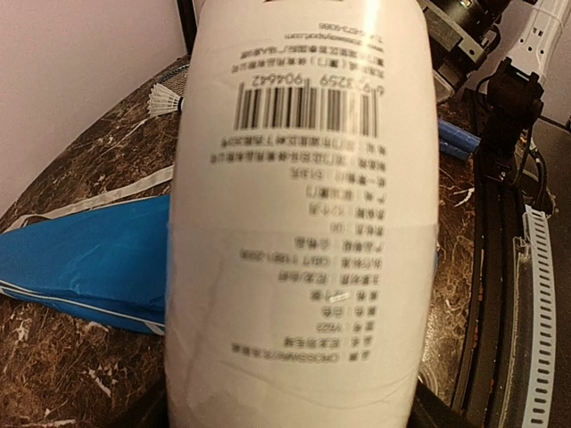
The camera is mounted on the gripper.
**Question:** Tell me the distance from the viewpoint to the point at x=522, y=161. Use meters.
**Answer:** 0.383 m

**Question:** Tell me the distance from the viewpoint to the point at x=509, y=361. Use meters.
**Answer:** 0.224 m

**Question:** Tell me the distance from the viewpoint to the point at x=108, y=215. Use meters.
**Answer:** 0.337 m

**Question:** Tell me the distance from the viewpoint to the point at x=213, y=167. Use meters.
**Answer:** 0.052 m

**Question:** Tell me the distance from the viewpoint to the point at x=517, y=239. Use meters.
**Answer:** 0.312 m

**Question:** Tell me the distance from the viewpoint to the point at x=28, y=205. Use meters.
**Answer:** 0.407 m

